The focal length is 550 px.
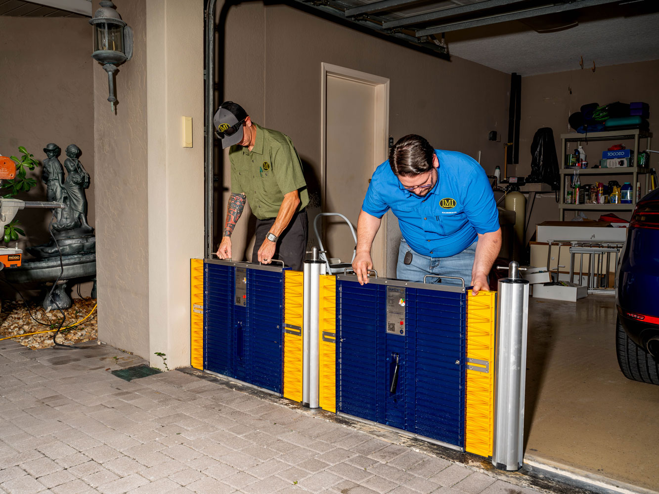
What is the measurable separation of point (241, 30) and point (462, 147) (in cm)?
406

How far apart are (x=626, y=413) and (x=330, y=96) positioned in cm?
397

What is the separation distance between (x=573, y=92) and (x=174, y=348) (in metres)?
7.57

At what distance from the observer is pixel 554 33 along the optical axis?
263 inches

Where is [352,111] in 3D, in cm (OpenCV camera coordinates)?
(25, -145, 586)

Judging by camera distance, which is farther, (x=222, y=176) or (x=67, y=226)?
(x=67, y=226)

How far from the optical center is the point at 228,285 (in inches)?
131

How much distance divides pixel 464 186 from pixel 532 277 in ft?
14.9

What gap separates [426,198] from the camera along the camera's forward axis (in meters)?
2.53

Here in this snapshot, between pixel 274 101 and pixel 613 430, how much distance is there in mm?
3647

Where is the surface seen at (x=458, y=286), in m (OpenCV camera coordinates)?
(0.56, 0.17, 2.39)

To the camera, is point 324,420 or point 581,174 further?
point 581,174

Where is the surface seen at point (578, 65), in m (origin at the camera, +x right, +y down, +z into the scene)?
(3.77, -2.75, 8.34)

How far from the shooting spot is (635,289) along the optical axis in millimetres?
2459

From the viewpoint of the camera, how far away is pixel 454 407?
2.33 metres

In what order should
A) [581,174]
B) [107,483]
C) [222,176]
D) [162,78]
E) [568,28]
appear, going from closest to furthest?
1. [107,483]
2. [162,78]
3. [222,176]
4. [568,28]
5. [581,174]

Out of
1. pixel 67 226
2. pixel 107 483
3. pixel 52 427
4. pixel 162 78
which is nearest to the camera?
pixel 107 483

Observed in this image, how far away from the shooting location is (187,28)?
3.51m

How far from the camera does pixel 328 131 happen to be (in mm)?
5594

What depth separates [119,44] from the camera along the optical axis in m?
3.72

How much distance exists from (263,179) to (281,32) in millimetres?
2168

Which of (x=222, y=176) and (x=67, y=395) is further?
(x=222, y=176)

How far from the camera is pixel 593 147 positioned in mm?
8344
